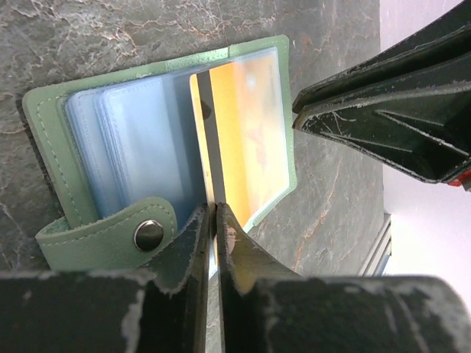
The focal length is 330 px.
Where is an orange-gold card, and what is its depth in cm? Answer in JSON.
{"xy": [235, 89], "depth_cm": 16.5}
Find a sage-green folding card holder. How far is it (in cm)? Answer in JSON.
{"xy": [84, 241], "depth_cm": 9.6}
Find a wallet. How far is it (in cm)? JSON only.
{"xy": [111, 120], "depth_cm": 11.0}
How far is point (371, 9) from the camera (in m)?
0.404
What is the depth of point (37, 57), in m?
0.100
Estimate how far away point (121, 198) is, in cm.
11.6
